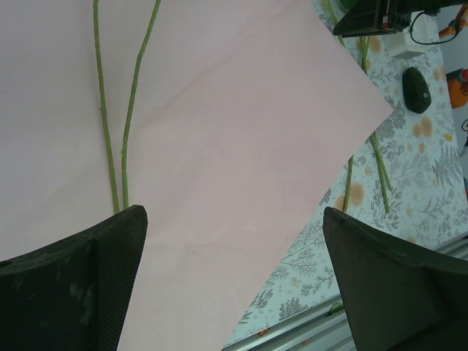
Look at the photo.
Is the black computer mouse nearer to the camera than the paper, or the other way round?
paper
The black computer mouse — how long is it in cm? Just the number.
9.7
